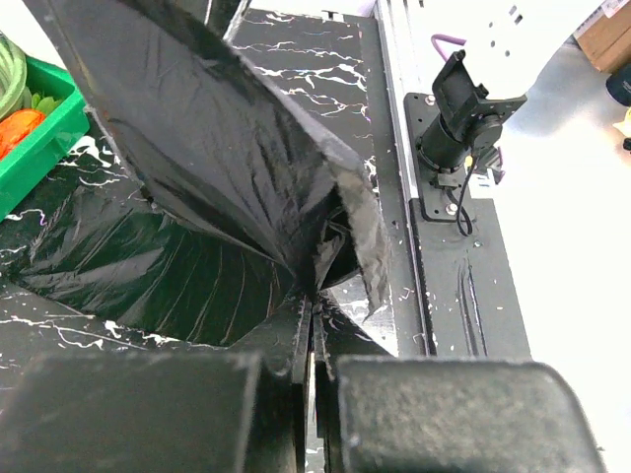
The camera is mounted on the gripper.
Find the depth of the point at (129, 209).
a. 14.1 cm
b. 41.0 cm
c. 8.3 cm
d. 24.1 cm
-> b
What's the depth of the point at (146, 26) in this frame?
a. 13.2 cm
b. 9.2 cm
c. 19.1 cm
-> b
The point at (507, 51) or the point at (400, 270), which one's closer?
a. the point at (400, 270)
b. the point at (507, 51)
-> b
